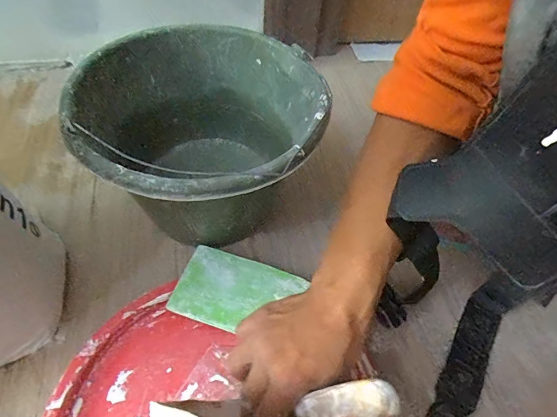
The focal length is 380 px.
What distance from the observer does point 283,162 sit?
1.022ft

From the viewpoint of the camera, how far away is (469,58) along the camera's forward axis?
0.273m

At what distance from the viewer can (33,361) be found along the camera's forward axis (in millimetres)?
364

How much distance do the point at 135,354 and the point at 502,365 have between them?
0.373m

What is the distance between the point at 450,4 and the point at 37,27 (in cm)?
62.1

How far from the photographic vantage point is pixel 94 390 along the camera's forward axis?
348mm

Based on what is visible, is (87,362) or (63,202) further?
(63,202)

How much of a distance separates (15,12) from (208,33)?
1.062ft

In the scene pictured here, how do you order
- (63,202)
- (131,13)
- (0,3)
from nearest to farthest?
1. (63,202)
2. (0,3)
3. (131,13)

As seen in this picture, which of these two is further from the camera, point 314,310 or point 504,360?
point 504,360

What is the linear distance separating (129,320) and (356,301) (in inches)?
9.00

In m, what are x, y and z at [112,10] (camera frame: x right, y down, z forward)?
(-0.271, -0.325, 0.618)

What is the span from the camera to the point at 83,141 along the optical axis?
1.020 feet

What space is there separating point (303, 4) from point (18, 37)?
475 millimetres

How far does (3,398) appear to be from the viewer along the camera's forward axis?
1.134ft

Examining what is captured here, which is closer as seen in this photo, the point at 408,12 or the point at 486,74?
the point at 486,74

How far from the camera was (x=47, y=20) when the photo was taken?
0.586 meters

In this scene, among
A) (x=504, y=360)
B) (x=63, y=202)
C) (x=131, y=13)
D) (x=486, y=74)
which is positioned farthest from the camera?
(x=131, y=13)

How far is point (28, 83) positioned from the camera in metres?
0.606

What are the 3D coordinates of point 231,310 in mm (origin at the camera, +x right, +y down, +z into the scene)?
(-48, 103, 384)

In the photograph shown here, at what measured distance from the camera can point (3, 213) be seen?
1.063 feet

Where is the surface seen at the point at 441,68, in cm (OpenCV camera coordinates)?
(12.3, -10.6, 28.5)

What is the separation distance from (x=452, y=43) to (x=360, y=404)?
0.826 ft
